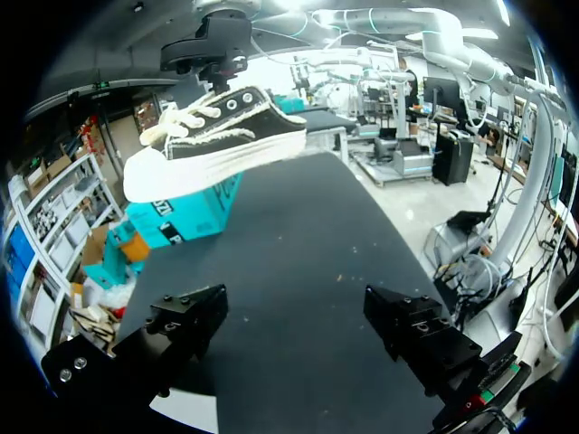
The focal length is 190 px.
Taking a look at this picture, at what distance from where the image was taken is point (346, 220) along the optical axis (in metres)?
0.424

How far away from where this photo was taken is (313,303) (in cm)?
28.5

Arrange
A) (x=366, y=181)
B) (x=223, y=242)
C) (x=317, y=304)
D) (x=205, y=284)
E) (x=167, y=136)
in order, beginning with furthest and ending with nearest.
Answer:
(x=366, y=181) > (x=223, y=242) > (x=205, y=284) > (x=317, y=304) > (x=167, y=136)

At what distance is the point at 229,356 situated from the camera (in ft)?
0.750

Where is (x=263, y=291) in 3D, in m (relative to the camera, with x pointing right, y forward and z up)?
(-0.053, 0.319, -0.122)

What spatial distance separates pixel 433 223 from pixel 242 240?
5.006ft

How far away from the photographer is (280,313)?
28.1 cm

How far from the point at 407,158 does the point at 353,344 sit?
193.7cm

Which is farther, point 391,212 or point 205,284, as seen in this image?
point 391,212

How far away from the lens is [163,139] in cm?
15.0

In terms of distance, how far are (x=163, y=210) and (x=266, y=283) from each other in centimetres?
32.6

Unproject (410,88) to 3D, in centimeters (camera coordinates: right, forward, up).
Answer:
(120.0, 133.8, 138.4)

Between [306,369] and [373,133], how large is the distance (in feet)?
11.336

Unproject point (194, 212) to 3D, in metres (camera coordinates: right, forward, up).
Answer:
(-0.246, 0.426, 0.022)

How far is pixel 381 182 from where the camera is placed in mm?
1775

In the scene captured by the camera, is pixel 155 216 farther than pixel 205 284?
Yes

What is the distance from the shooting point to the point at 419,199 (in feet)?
5.069

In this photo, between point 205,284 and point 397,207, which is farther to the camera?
point 397,207

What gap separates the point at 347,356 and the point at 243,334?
161 mm

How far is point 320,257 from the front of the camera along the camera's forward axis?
35.5cm

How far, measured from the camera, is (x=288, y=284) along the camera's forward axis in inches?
12.69

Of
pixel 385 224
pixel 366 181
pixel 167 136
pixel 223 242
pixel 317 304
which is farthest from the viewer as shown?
pixel 366 181

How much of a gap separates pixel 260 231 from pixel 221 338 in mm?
260
